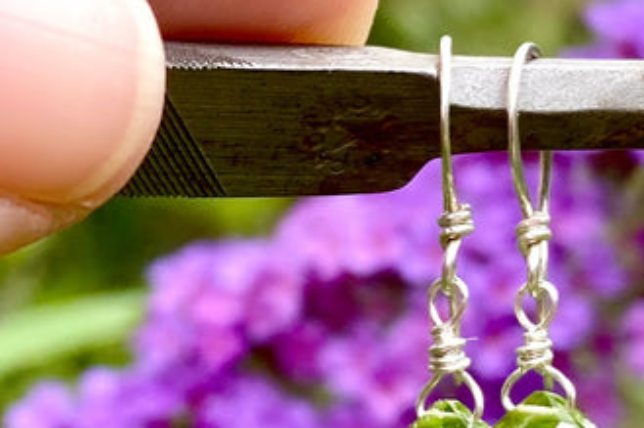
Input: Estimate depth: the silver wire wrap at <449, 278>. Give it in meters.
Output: approximately 0.112 meters
